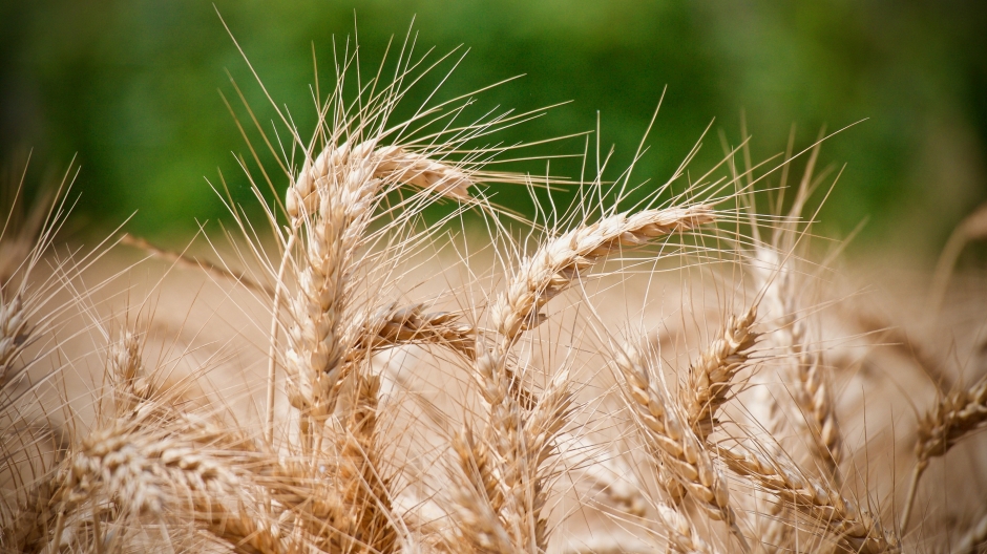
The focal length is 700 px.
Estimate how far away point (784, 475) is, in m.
0.23
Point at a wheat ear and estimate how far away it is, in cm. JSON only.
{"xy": [568, 268], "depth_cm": 22.5}
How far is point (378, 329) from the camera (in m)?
0.23
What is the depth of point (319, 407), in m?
0.21
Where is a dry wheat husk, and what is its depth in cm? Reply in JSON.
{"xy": [717, 373], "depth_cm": 23.3}
